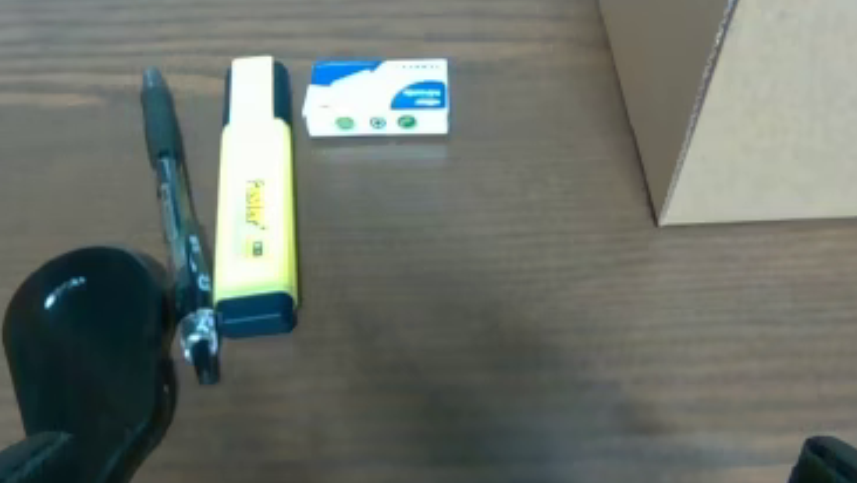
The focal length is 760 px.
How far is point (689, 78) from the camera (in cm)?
21.5
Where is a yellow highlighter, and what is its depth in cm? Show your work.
Pixel: (254, 198)
Edge pixels: (218, 196), (293, 196)
Apparent size = 293 - 218 = 75 px
Physical size ≈ 2.5 cm
Depth = focal length × physical size / apparent size = 760 × 2.5 / 75 = 25.3 cm
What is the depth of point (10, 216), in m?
0.269
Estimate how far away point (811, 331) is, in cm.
23.2
